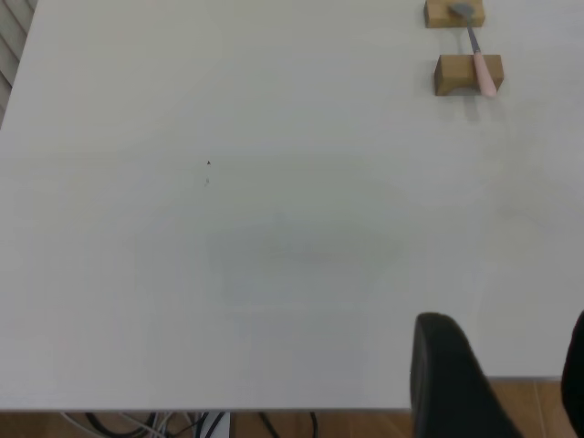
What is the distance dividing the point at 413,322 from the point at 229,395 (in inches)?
6.61

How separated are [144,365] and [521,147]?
0.408 m

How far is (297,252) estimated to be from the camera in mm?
515

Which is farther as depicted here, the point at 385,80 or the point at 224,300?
the point at 385,80

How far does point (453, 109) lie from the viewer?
1.891ft

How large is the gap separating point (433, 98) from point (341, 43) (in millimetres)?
120

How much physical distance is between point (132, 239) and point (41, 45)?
273 mm

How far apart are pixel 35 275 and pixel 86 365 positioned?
0.101 meters

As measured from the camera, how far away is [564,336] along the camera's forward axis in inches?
18.74

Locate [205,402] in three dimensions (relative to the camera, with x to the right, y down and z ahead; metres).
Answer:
(-0.076, 0.146, 0.461)

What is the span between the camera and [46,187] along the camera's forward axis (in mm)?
551

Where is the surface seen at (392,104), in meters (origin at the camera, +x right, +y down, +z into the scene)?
(0.098, -0.126, 0.581)

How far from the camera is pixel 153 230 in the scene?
1.733ft

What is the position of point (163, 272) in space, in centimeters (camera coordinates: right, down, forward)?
(-12.2, 4.3, 51.0)

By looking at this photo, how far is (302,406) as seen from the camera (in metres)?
0.458

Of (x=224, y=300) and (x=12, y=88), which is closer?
(x=224, y=300)

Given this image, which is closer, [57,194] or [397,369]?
[397,369]

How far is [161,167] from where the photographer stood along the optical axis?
21.93 inches

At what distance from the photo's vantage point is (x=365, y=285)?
500 mm

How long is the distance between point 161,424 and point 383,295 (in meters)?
0.467

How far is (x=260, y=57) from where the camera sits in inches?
24.09
